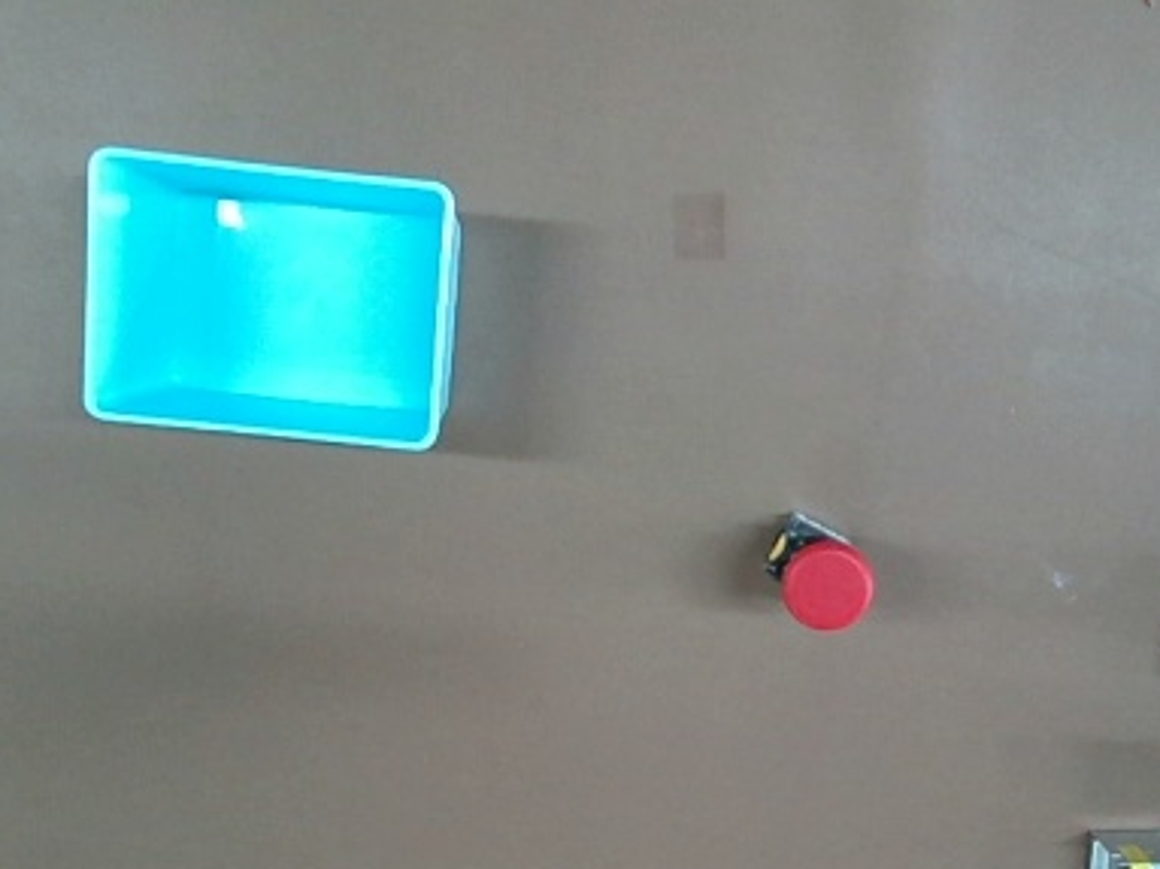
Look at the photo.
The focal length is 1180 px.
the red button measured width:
3.8 centimeters
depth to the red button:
50.0 centimeters
